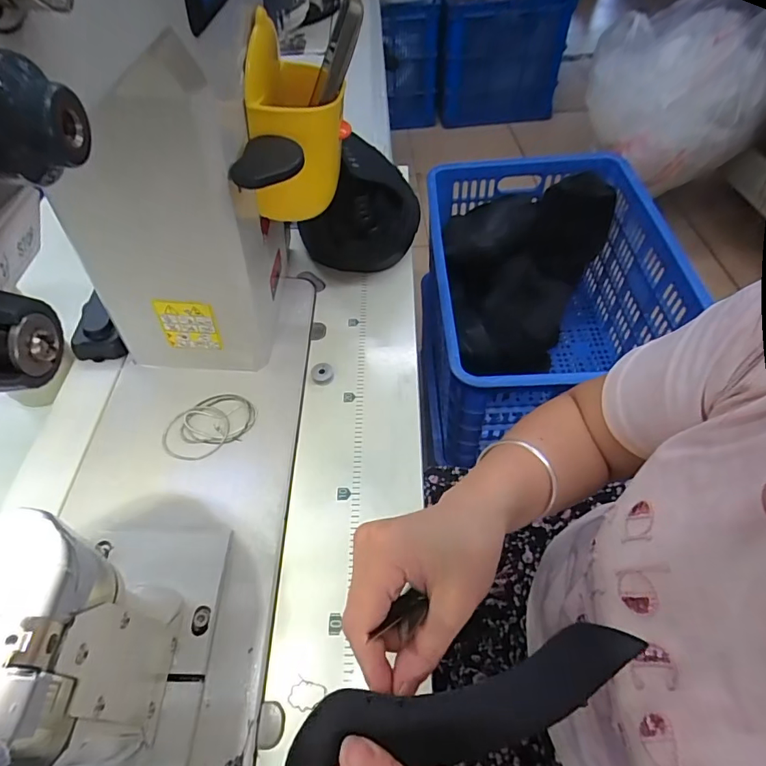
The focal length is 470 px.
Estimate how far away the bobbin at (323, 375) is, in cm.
47.0
